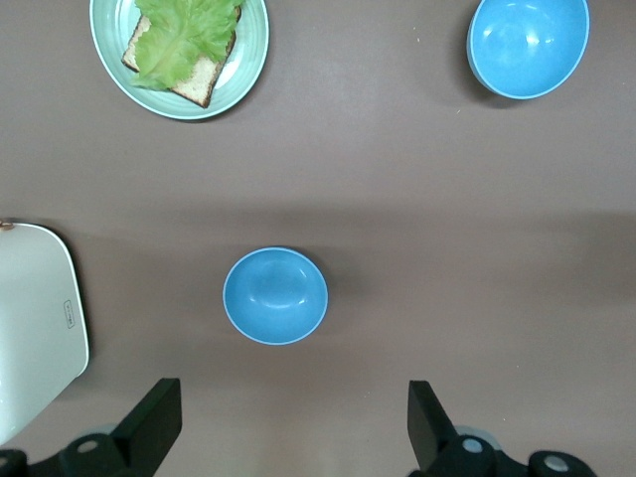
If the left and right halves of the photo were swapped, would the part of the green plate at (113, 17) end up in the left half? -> No.
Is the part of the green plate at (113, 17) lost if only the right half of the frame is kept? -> Yes.
